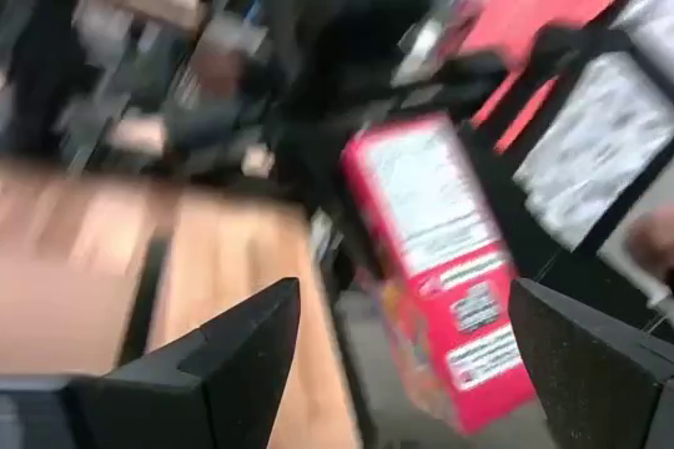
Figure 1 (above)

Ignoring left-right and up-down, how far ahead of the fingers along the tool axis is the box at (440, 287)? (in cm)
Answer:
5.3
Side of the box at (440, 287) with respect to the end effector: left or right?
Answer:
right
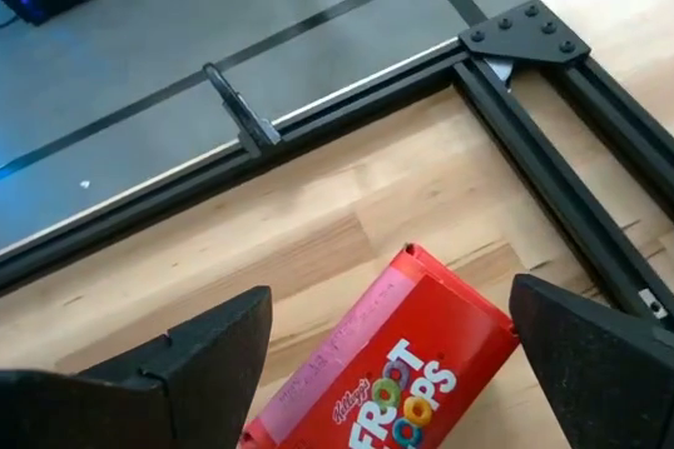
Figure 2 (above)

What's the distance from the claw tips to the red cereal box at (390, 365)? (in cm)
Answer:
1.8
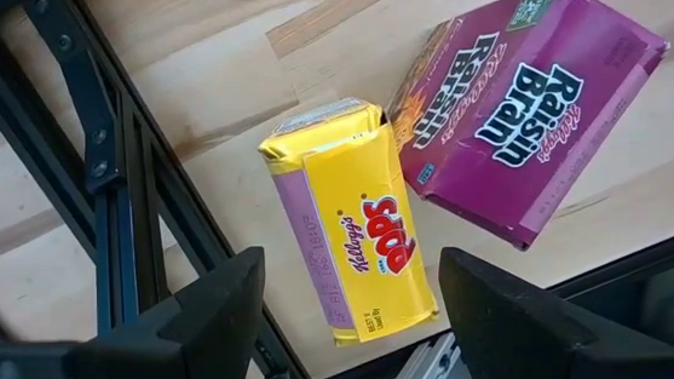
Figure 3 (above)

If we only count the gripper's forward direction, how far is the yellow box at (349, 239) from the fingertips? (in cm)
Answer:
2.1
